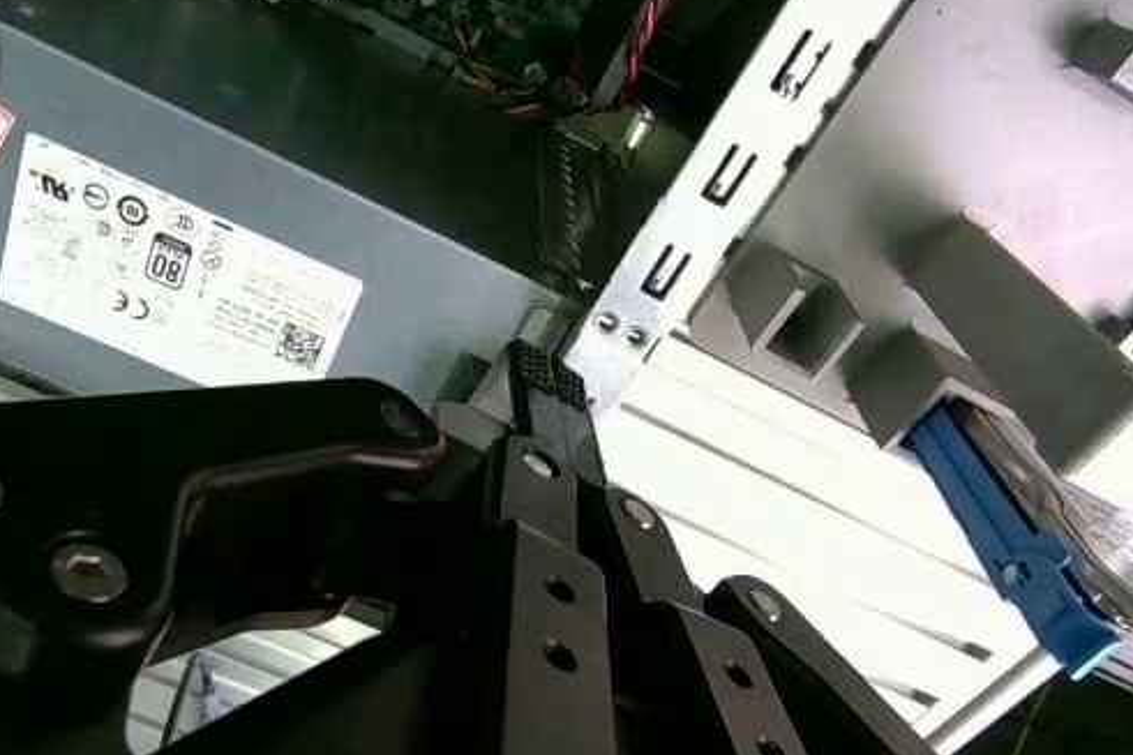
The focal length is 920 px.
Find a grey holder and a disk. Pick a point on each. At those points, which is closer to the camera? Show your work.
Grey holder: at (938, 301), depth ≈ 32.9 cm
Disk: at (1016, 555), depth ≈ 27.7 cm
Compare the depths: 27.7 < 32.9
Answer: disk
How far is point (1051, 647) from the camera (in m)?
0.25
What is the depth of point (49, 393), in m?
0.22
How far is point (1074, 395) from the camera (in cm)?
24.5
